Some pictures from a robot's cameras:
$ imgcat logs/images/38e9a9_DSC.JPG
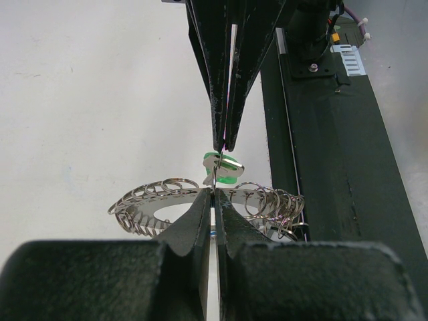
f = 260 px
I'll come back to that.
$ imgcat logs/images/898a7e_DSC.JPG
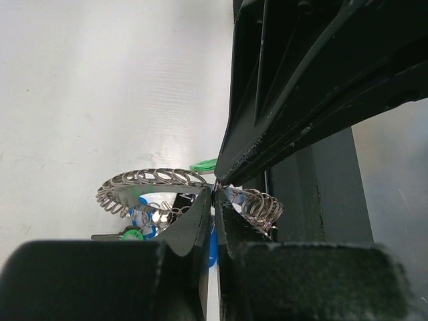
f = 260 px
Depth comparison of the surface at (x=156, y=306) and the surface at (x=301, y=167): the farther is the surface at (x=301, y=167).
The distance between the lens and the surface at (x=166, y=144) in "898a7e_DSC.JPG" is 0.32 metres.
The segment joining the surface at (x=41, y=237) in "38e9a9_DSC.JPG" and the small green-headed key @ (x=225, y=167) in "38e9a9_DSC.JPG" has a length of 0.32 metres.
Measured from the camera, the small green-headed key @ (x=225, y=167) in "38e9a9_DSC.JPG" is 0.16 metres away.
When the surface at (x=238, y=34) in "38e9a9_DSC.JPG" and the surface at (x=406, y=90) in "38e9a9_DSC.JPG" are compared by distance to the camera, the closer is the surface at (x=238, y=34) in "38e9a9_DSC.JPG".
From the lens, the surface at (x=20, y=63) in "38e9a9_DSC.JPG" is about 0.50 metres away.
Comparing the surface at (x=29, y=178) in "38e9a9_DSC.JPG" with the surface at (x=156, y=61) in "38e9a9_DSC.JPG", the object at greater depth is the surface at (x=156, y=61) in "38e9a9_DSC.JPG".
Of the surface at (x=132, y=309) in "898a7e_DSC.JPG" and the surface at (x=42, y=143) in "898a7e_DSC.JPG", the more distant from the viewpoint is the surface at (x=42, y=143) in "898a7e_DSC.JPG".
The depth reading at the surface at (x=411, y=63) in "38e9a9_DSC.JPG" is 0.41 metres.
